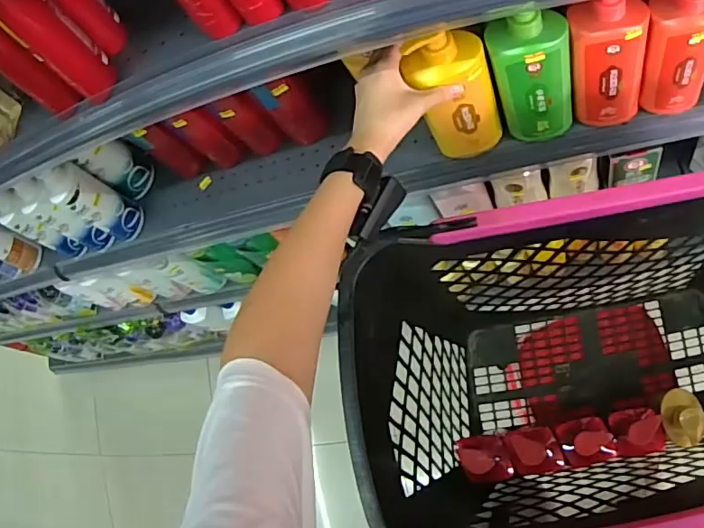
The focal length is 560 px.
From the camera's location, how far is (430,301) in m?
0.743

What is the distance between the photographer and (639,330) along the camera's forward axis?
871 millimetres

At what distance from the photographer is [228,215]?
87.2 cm

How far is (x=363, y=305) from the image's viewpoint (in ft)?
2.018

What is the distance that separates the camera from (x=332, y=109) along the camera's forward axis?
81.7cm

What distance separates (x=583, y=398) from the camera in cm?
86.8

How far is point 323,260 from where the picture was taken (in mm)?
451

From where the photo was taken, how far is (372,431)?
0.599 metres

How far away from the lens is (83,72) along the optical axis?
502mm
